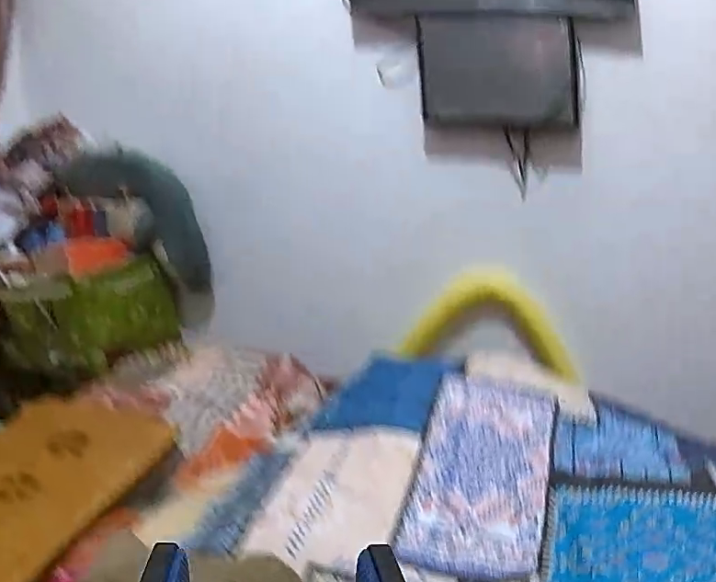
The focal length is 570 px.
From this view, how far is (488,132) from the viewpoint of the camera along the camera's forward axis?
1469mm

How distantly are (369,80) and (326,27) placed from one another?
0.677 ft

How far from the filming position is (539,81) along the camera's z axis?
1314 millimetres

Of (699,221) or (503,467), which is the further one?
(699,221)

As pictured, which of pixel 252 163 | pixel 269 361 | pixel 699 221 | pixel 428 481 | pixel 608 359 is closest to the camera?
pixel 428 481

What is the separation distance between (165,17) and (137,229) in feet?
2.41

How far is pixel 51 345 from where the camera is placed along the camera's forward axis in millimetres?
1540

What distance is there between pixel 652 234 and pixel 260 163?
3.725ft

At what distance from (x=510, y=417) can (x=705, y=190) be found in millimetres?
1016

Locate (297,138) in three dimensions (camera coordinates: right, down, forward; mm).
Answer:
(-165, -456, 1640)

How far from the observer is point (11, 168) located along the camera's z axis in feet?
5.68

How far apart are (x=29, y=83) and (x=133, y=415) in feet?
5.52

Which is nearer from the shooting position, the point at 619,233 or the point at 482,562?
the point at 482,562

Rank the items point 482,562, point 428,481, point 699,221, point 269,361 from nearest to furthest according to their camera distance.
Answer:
1. point 482,562
2. point 428,481
3. point 269,361
4. point 699,221

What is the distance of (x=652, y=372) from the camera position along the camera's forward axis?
1.46 m

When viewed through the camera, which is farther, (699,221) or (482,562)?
(699,221)

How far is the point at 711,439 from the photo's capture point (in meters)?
1.43

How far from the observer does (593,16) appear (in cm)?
122.4

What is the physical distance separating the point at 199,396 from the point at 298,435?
336mm

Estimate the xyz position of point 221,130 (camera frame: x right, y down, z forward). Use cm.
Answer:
(-40.7, -51.9, 170.9)

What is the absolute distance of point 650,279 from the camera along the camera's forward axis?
1.41 m

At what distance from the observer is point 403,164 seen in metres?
1.56

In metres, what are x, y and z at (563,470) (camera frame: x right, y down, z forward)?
(0.269, 0.213, 0.667)
